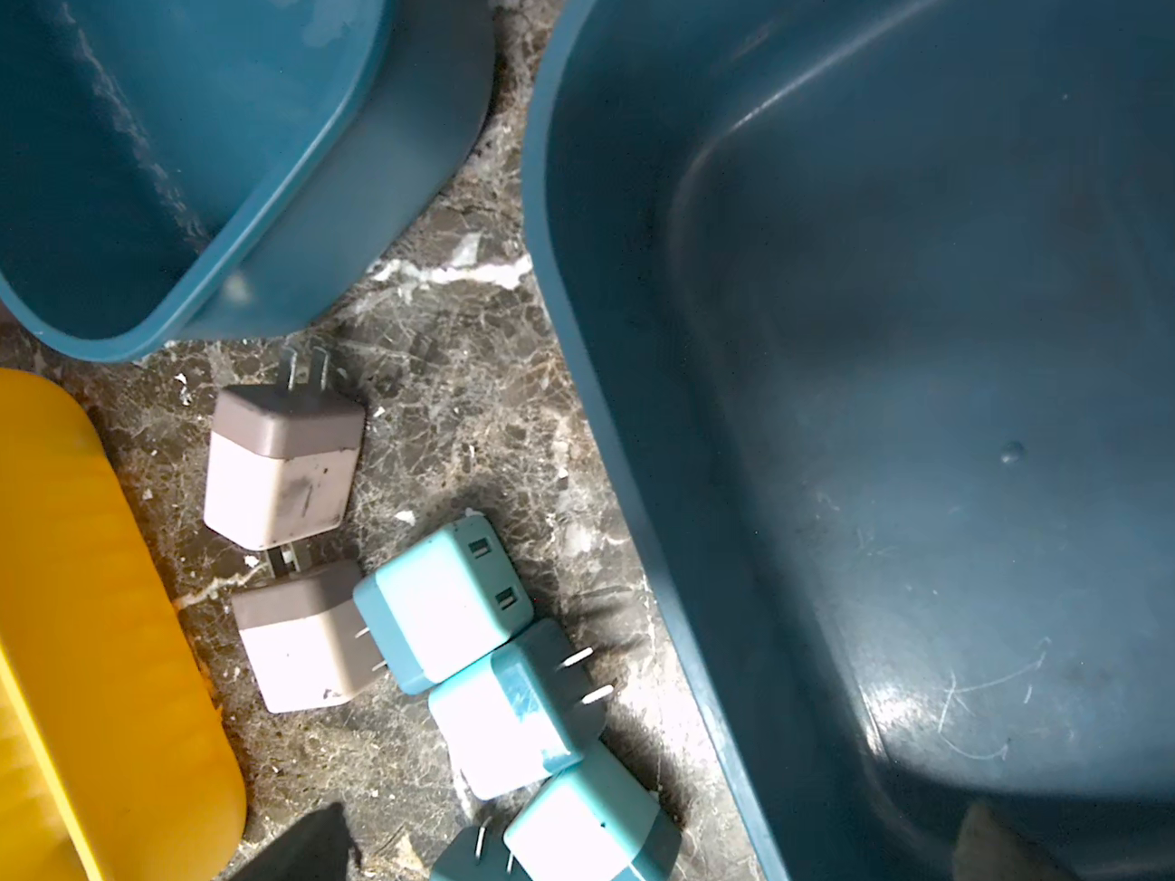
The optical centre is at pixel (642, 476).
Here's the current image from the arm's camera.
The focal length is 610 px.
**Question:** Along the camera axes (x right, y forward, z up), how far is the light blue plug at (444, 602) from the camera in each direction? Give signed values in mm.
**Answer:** (-63, 195, -35)

